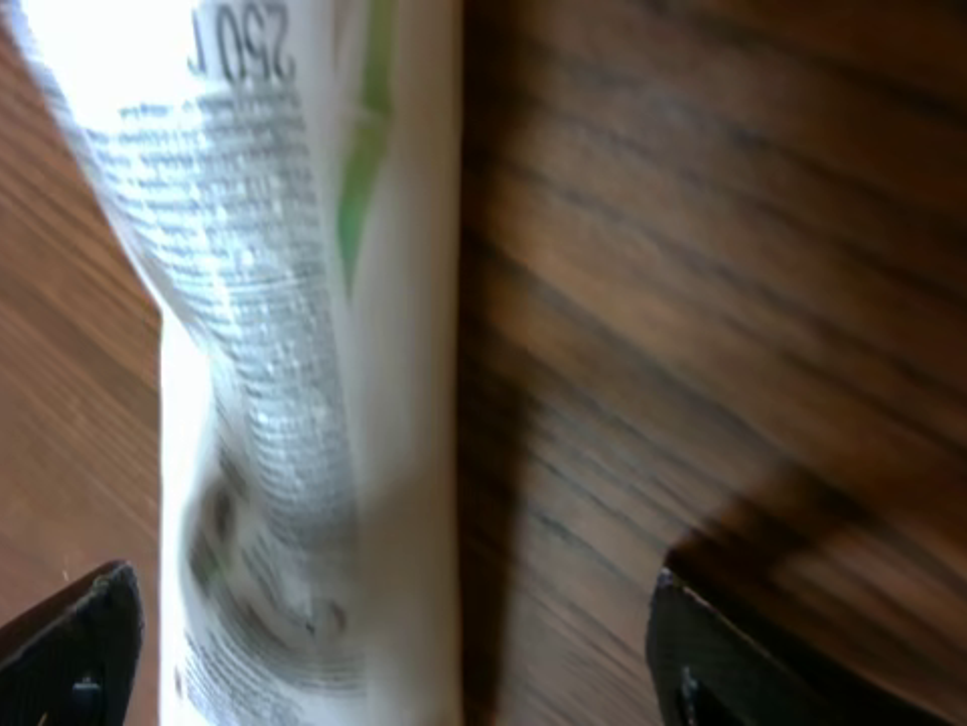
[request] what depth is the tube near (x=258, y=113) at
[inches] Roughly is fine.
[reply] From the viewpoint of this photo, the tube near (x=258, y=113) is 3 in away.
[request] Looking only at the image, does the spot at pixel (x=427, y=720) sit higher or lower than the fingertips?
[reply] The spot at pixel (x=427, y=720) is lower in the image.
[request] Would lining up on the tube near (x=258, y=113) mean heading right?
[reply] No.
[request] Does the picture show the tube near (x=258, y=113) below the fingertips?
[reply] No.
